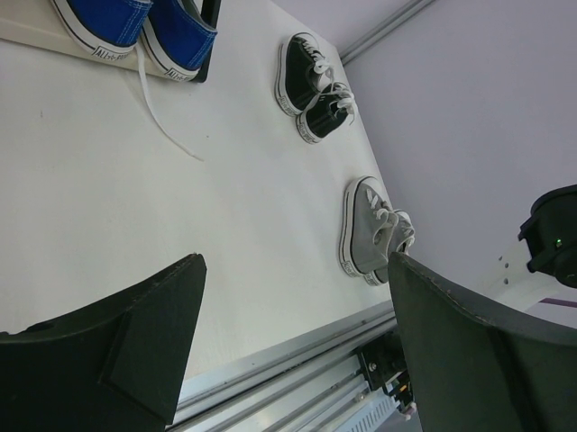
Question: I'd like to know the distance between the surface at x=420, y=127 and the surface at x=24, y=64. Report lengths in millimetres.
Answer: Roughly 824 mm

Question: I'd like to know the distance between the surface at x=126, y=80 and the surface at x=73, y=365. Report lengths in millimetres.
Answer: Roughly 433 mm

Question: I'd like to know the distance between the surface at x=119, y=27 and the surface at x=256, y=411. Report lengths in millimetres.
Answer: Roughly 427 mm

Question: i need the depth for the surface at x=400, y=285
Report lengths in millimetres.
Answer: Roughly 131 mm

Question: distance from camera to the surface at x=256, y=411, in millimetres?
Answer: Roughly 393 mm

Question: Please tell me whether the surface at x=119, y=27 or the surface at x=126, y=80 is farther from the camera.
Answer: The surface at x=126, y=80

